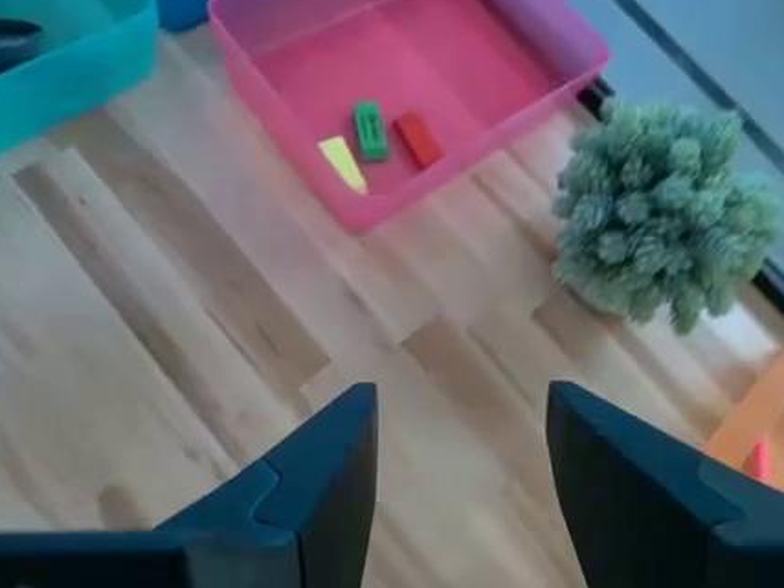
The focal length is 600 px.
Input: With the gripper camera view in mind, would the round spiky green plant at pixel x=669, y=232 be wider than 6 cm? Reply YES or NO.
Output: YES
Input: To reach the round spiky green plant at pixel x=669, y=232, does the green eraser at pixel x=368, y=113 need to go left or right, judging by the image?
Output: right
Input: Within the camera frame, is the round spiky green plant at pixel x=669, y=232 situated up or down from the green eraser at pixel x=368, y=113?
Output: down
